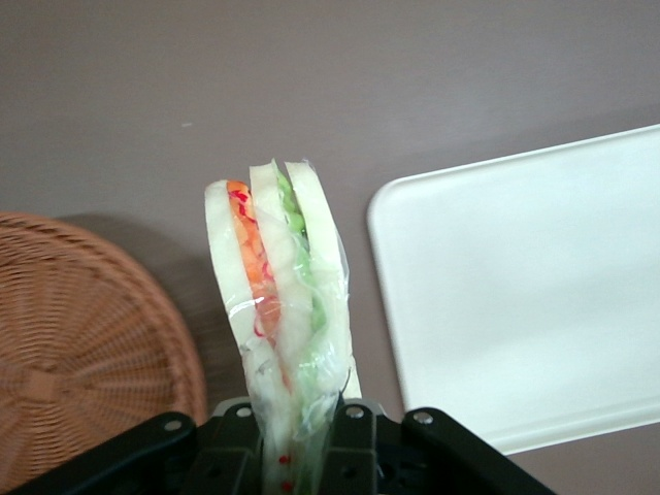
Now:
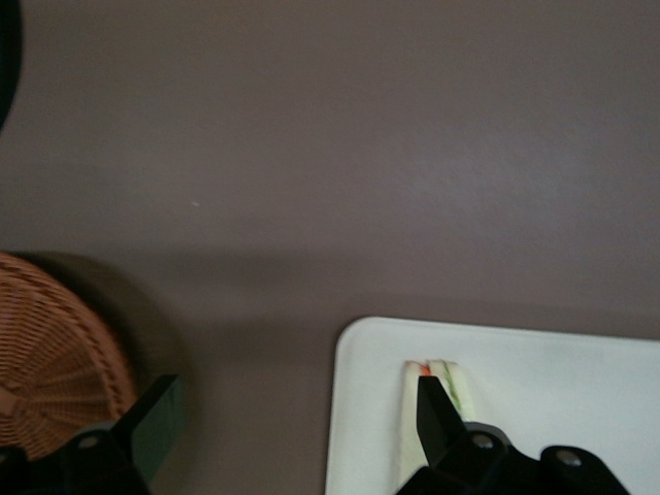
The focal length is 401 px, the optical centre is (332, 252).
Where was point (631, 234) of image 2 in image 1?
[610, 34]
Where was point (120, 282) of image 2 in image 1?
[131, 227]
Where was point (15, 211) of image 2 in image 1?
[0, 187]
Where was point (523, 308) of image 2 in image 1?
[533, 135]
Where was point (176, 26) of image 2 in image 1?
out of view
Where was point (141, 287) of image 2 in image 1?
[156, 226]
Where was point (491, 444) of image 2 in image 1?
on the gripper
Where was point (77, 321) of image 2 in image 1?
[103, 255]
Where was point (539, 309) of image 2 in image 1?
[549, 131]
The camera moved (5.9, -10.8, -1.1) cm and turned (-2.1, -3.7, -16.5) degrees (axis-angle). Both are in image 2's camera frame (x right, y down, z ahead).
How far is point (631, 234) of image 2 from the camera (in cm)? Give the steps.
Match in image 1: (610, 34)
Lens distortion: small
With the camera's turn undone = (610, 34) rotated by (2.1, 3.7, 16.5) degrees = (713, 101)
Parallax in y = 101 - 234 = -133 px
Pixels from centre = 101 - 252 = -151 px
Depth = (focal length * move down - pixels from centre * move ahead) / parallax = (401 * (-10.8) - (-151) * (-1.1)) / (-133) = (-4330.8 - 166.1) / (-133) = -4496.9 / (-133) = 33.8 cm
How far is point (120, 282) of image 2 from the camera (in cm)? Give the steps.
Match in image 1: (131, 227)
Lens distortion: small
With the camera's turn undone = (131, 227) rotated by (2.1, 3.7, 16.5) degrees = (178, 162)
Parallax in y = 162 - 282 = -120 px
Pixels from centre = 162 - 252 = -90 px
Depth = (focal length * move down - pixels from centre * move ahead) / parallax = (401 * (-10.8) - (-90) * (-1.1)) / (-120) = (-4330.8 - 99) / (-120) = -4429.8 / (-120) = 36.9 cm
